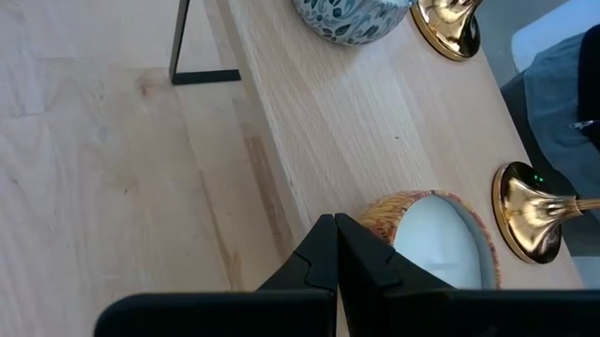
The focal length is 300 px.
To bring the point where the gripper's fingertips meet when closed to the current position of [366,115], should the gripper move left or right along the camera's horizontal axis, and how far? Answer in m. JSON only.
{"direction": "right", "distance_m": 0.023}

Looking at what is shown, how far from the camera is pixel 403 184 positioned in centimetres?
15.7

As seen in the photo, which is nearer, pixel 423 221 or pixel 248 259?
pixel 423 221

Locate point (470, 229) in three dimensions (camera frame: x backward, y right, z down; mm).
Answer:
(-122, 68, 24)

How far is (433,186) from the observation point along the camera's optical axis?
0.167 metres

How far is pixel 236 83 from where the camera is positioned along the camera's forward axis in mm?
294

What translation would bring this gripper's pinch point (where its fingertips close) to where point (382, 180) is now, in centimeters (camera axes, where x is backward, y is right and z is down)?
(-4.2, 3.0, -1.5)

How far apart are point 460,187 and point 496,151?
5.2cm

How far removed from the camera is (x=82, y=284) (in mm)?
203

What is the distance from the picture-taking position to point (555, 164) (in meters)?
0.589

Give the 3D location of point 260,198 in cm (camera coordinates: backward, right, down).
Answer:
(-27.6, -3.8, 2.5)

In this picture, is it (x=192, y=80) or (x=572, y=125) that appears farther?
(x=572, y=125)

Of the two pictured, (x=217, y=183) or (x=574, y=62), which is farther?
(x=574, y=62)

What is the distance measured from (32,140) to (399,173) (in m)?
0.247

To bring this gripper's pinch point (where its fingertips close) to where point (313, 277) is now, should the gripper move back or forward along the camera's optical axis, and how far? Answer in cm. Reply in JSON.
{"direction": "back", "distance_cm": 4.6}

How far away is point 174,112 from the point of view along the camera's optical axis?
260 mm

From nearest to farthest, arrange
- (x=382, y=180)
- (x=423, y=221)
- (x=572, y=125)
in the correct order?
1. (x=423, y=221)
2. (x=382, y=180)
3. (x=572, y=125)

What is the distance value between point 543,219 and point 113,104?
314 mm

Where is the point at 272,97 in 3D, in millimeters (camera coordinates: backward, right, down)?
(-133, -13, -32)

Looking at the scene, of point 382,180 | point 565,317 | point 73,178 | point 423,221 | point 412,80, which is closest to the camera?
point 565,317

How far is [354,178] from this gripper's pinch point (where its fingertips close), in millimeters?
40

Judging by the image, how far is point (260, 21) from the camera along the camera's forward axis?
14.1 cm

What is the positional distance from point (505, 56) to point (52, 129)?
2.410 meters

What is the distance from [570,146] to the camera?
564 mm

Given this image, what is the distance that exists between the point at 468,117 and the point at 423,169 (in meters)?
0.064

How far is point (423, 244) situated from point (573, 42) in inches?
29.83

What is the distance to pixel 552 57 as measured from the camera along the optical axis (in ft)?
2.057
